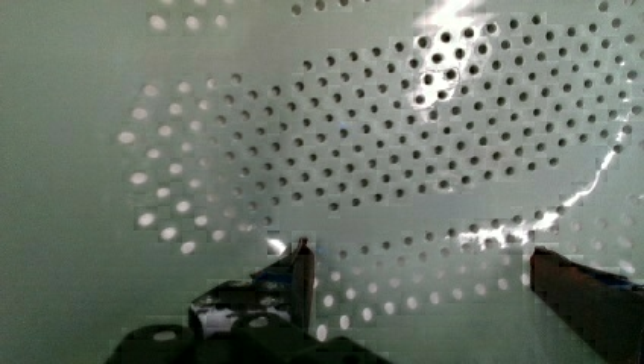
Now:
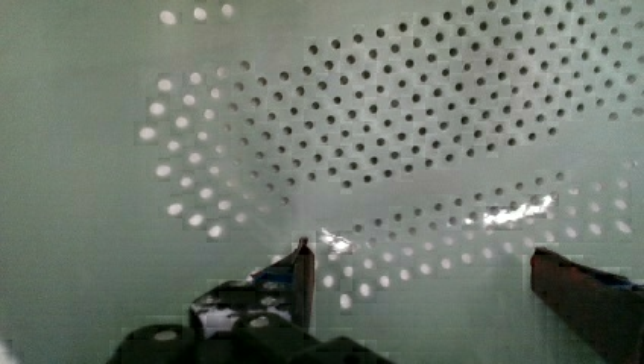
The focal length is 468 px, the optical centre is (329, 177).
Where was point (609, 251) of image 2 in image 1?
out of view
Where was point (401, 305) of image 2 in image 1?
out of view
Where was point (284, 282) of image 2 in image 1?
on the gripper
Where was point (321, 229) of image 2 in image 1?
out of view
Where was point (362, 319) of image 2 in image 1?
out of view
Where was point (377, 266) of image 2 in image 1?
out of view
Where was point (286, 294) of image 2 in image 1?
on the gripper
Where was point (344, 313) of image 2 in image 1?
out of view
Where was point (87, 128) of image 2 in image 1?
out of view
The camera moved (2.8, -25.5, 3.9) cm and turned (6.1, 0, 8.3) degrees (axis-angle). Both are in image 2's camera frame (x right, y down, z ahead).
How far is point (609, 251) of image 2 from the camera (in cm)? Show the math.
Same point in image 1: out of view, so can't triangulate
Depth ≈ 17.9 cm
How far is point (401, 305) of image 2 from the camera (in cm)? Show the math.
Same point in image 1: out of view, so can't triangulate
Depth ≈ 17.6 cm
